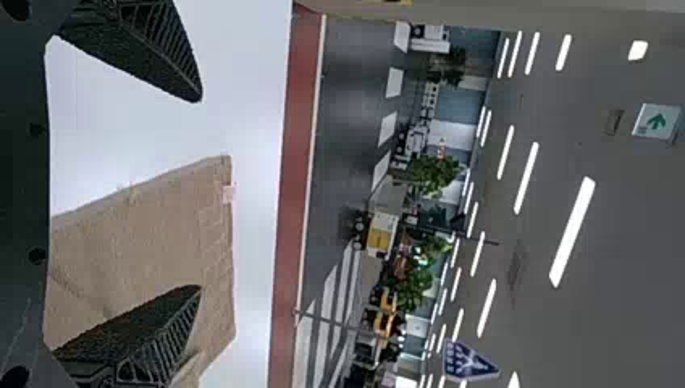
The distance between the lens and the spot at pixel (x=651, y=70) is 2.94 metres.
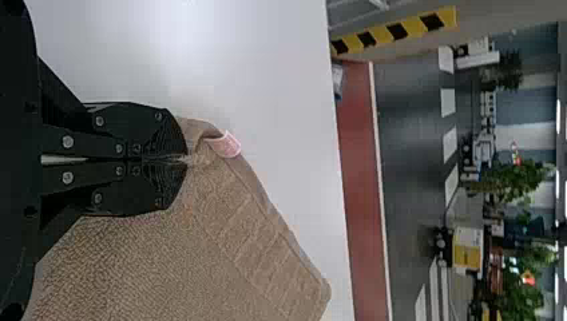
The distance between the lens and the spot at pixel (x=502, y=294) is 8.09 metres.
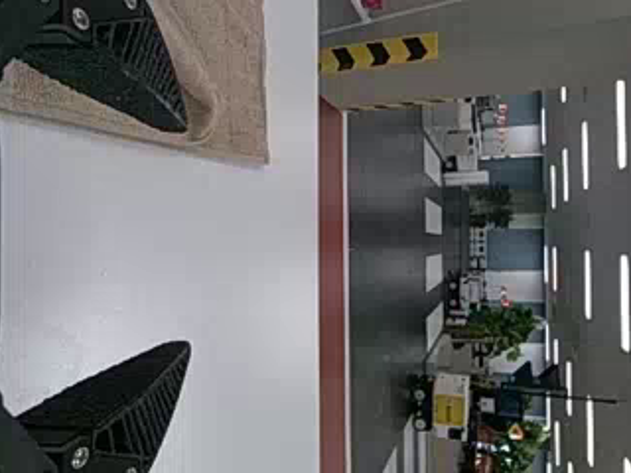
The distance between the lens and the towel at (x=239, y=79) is 0.44 metres.
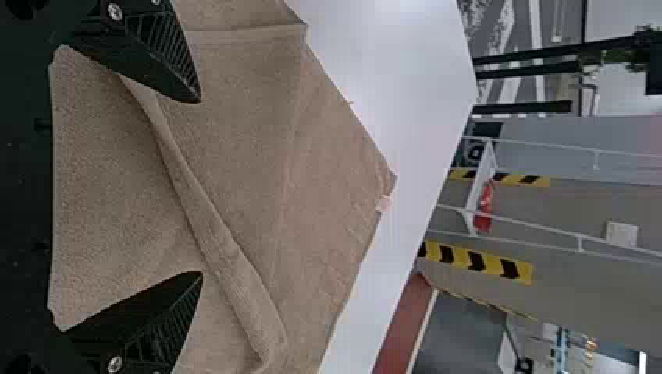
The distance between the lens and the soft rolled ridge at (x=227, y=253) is 0.30 metres.
